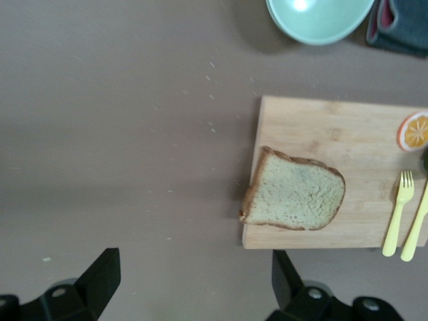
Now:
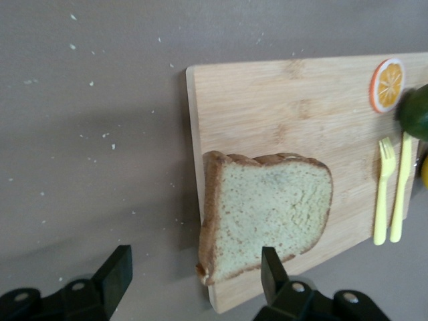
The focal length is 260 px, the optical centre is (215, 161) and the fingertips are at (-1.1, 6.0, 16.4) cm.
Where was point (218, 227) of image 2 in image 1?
[257, 190]
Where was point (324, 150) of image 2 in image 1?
[346, 166]
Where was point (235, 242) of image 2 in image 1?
[265, 203]
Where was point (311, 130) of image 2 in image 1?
[338, 150]
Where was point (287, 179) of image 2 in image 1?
[309, 175]
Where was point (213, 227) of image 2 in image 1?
[254, 189]
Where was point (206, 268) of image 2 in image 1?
[244, 212]
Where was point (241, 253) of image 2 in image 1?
[267, 211]
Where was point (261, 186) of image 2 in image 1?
[290, 175]
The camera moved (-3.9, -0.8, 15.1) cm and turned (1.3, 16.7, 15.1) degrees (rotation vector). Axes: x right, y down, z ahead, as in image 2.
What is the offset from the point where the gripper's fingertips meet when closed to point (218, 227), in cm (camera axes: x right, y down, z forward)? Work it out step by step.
In image 1: (257, 190)
Lens distortion: small
With the camera's turn undone = (257, 190) rotated by (-1.3, -16.7, -15.1) degrees = (188, 194)
Shift in y = 194 - 227 = -33 px
Pixels from centre = 194 - 161 = 33 px
Depth = (focal length × move down - pixels from centre × move ahead) / shift = (260 × (-0.8) - 33 × 15.1) / (-33) = (-208 - 498.3) / (-33) = -706.3 / (-33) = 21.4 cm
Right of the camera = (x - centre x) × depth / focal length = (218 - 215) × 21.4 / 260 = 0.2 cm
Down from the camera = (y - centre y) × depth / focal length = (227 - 161) × 21.4 / 260 = 5.4 cm
From the fingertips = (right, down, depth) - fingertips = (0.2, 5.4, 21.4) - (-1.1, 6.0, 16.4) = (1.3, -0.6, 5.0) cm
Is that point where the fingertips would close? no
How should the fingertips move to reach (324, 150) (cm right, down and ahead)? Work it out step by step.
In image 1: (346, 166)
Lens distortion: small
With the camera's turn undone = (346, 166) rotated by (-1.3, -16.7, -15.1) degrees = (260, 149)
Shift in x = 260 - 324 = -64 px
Pixels from centre = 260 - 215 = 45 px
Depth = (focal length × move right - pixels from centre × move ahead) / shift = (260 × (-3.9) - 45 × 15.1) / (-64) = (-1014 - 679.5) / (-64) = -1693.5 / (-64) = 26.5 cm
Right of the camera = (x - centre x) × depth / focal length = (324 - 215) × 26.5 / 260 = 11.1 cm
Down from the camera = (y - centre y) × depth / focal length = (150 - 161) × 26.5 / 260 = -1.1 cm
From the fingertips = (right, down, depth) - fingertips = (11.1, -1.1, 26.5) - (-1.1, 6.0, 16.4) = (12.2, -7.1, 10.1) cm
Is that point where the fingertips would close? no
